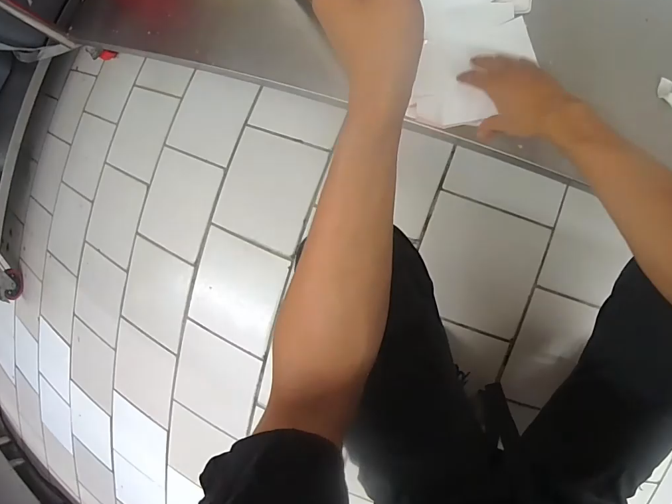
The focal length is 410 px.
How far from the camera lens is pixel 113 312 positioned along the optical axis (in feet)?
2.993

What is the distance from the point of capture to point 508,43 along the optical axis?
1.482 feet

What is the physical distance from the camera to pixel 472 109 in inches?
18.52

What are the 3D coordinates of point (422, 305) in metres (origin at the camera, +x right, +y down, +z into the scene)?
(0.083, 0.052, 0.392)

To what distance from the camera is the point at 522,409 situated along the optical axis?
1.983 ft

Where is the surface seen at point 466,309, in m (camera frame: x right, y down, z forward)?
(0.213, 0.097, 0.647)

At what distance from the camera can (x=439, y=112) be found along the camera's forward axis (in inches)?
18.71

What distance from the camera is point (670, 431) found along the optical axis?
0.272 meters

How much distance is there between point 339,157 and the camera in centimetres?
26.2

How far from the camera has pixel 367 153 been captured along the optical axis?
25.4 centimetres

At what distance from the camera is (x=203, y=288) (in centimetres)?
80.8
